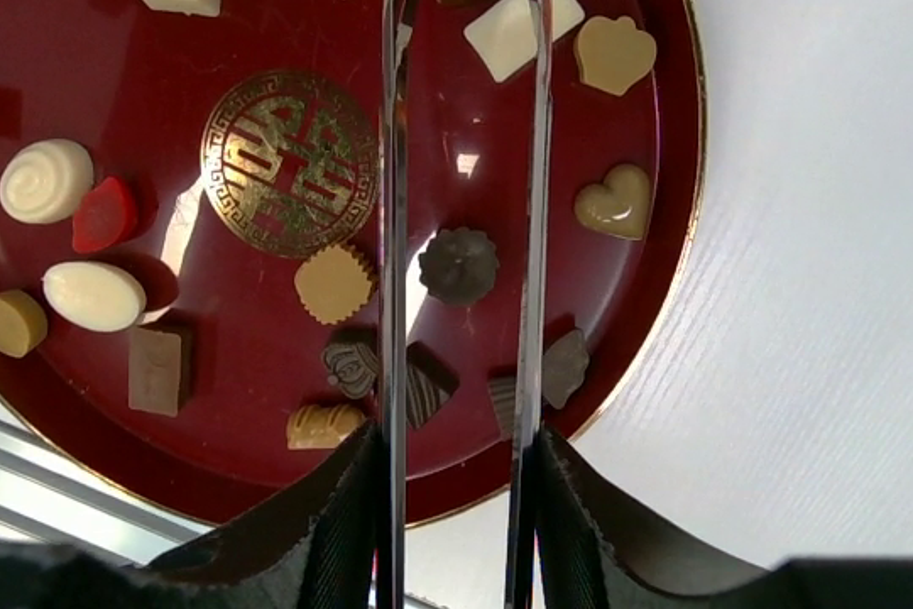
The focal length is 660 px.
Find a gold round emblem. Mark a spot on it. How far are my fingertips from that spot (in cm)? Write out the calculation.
Where the fingertips would meet: at (456, 434), depth ~ 14.9 cm
Gold round emblem: at (288, 151), depth ~ 25.2 cm
Forward = object depth - fingertip depth = 25.2 - 14.9 = 10.3 cm
Right of the fingertips ~ -6.6 cm
Down from the fingertips ~ -9.6 cm
Total distance = sqrt(forward**2 + right**2 + down**2) = sqrt(10.3**2 + (-6.6)**2 + (-9.6)**2) = 15.6 cm
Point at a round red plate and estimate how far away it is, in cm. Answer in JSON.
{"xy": [70, 58], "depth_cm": 24.6}
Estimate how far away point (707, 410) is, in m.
0.280
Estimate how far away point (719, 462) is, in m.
0.287
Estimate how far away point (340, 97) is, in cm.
24.5
